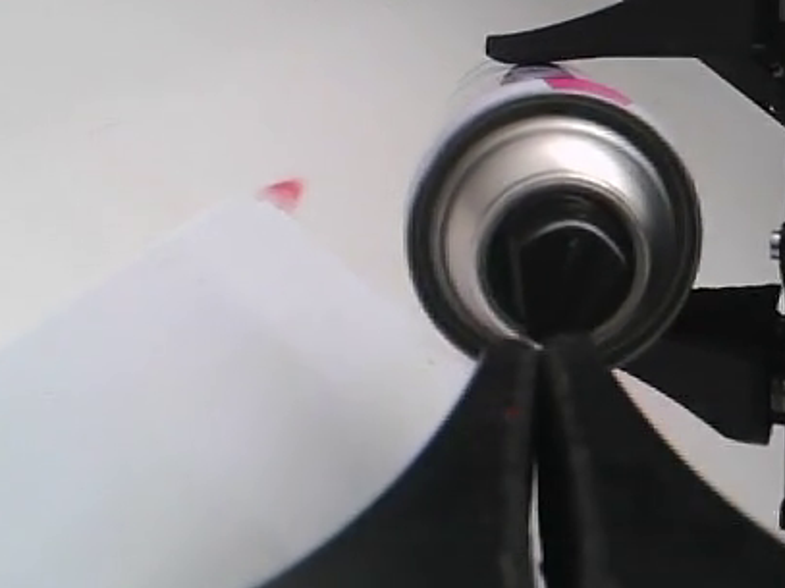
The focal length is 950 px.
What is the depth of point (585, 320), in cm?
18.2
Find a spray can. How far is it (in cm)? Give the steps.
Pixel: (554, 218)
Edge pixels: (410, 202), (699, 222)
Apparent size = sqrt((699 - 410)**2 + (222 - 202)**2) = 290 px
True size ~ 6.0 cm
Depth = focal length * true size / apparent size = 950 * 6.0 / 290 = 19.7 cm
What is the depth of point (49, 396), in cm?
28.5
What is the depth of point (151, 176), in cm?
37.5
